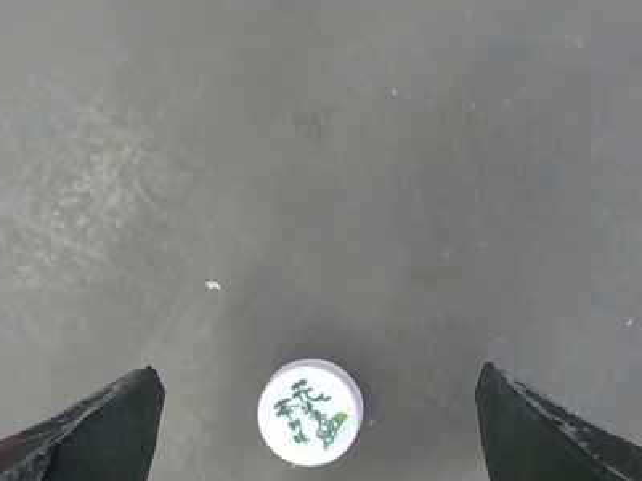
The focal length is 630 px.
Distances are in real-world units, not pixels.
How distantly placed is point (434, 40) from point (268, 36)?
0.05 m

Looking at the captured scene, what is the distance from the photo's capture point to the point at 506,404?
0.12 metres

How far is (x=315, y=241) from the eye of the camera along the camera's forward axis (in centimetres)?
18.8

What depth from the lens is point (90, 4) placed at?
0.647 ft

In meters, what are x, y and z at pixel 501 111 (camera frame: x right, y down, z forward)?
(0.052, -0.037, 0.184)

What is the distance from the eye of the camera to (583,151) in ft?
0.60

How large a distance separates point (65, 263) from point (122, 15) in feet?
0.25

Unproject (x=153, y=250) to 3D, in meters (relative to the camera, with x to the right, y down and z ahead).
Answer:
(-0.051, 0.003, 0.193)

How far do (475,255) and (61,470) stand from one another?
0.13 m

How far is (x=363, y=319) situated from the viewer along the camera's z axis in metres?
0.19

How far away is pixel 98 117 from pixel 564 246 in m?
0.14

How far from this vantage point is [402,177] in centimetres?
18.7

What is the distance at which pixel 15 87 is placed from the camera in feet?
0.65

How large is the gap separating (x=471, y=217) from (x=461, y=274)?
17 millimetres

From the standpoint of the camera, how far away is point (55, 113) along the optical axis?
0.648 ft

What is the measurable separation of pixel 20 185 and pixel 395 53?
0.398ft

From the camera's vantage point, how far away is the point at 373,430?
0.18 m

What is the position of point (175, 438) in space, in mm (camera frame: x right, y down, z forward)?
(-45, 61, 191)
